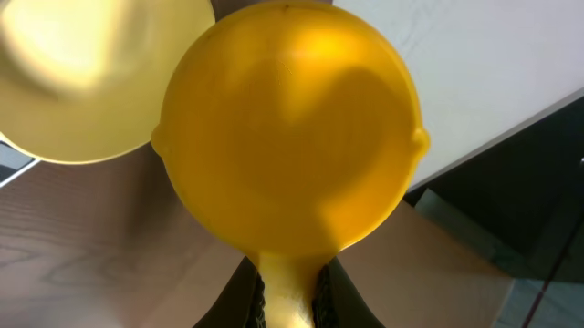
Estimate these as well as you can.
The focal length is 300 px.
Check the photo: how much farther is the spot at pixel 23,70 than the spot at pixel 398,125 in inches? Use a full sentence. The spot at pixel 23,70 is more remote from the camera than the spot at pixel 398,125 by 2.6 inches.
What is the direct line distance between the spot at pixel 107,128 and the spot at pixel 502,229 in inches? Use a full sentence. The real-world distance between the spot at pixel 107,128 and the spot at pixel 502,229 is approximately 45.8 inches.
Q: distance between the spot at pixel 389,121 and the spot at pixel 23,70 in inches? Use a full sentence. The spot at pixel 389,121 and the spot at pixel 23,70 sit about 7.3 inches from each other.
